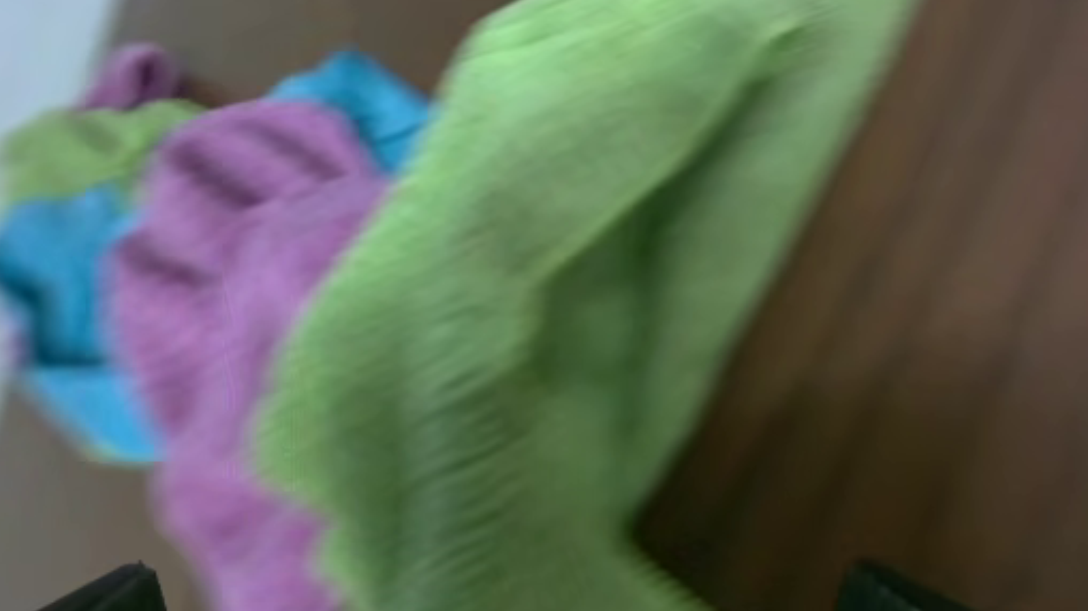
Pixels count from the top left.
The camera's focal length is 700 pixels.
vertically in the picture, does the blue cloth at x=56, y=238 go down or up to reach the purple cloth at x=142, y=77?
[A] up
[B] down

[A] up

Determine whether the blue cloth at x=56, y=238 must move left or right to become horizontally centred in the image.
[A] left
[B] right

[B] right

Is the purple cloth at x=142, y=77 narrow enough for a 0.5 inches grip?
[A] No
[B] Yes

[A] No

